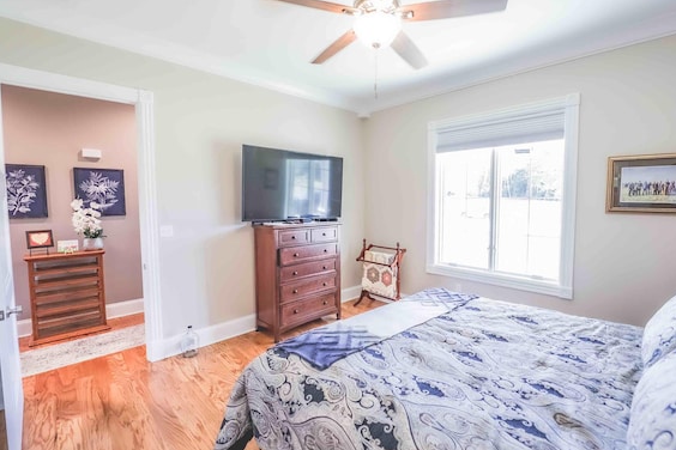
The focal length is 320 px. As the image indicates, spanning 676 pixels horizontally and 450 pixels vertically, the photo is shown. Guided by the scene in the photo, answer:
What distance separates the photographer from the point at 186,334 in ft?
10.0

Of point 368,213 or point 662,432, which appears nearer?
point 662,432

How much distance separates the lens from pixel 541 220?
3.01 meters

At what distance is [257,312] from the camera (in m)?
3.54

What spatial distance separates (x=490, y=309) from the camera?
7.00 ft

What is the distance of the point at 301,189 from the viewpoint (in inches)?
141

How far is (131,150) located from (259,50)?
2396mm

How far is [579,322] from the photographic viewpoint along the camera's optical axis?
1.87 m

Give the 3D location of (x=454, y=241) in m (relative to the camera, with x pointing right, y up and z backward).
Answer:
(1.41, -0.19, -3.72)

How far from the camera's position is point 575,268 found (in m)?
2.73

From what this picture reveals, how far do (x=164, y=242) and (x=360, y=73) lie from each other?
2529mm

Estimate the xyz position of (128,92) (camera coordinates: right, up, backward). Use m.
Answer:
(-1.71, 1.09, -2.66)

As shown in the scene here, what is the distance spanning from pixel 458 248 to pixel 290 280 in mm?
1981

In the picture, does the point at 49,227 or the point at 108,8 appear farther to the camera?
the point at 49,227

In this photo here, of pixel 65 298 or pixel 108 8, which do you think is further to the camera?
pixel 65 298

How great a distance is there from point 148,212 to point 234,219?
2.54 ft

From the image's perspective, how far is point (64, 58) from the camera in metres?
2.42

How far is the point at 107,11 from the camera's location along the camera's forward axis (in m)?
2.29

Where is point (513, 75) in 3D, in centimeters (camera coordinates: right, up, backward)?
(174, 147, -298)

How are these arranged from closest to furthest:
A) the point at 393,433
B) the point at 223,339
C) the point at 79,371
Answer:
the point at 393,433 < the point at 79,371 < the point at 223,339

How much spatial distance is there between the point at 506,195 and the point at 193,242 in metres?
3.20

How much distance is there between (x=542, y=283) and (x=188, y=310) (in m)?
3.38

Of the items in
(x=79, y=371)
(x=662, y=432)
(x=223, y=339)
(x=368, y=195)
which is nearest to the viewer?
(x=662, y=432)
